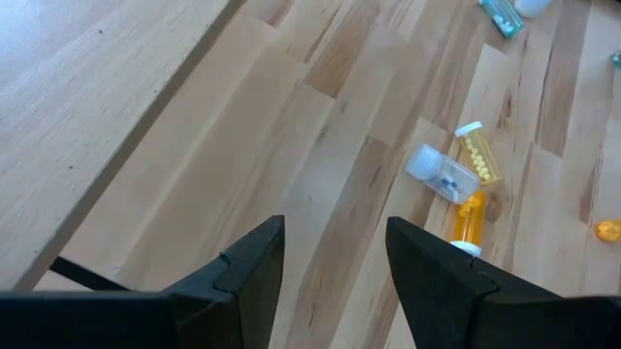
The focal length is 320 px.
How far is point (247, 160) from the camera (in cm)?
29.0
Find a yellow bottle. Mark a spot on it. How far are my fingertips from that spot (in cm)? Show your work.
Where the fingertips would meet: at (341, 232), depth ≈ 11.0 cm
Yellow bottle: at (476, 153), depth ≈ 32.9 cm
Forward = object depth - fingertip depth = 32.9 - 11.0 = 21.9 cm
Right of the fingertips ≈ 16.3 cm
Down from the fingertips ≈ -4.4 cm
Total distance = √(forward² + right² + down²) = √(21.9² + 16.3² + (-4.4)²) = 27.7 cm
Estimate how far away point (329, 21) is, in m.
0.35
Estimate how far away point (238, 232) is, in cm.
27.2
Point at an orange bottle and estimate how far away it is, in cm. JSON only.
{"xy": [467, 222], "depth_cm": 30.2}
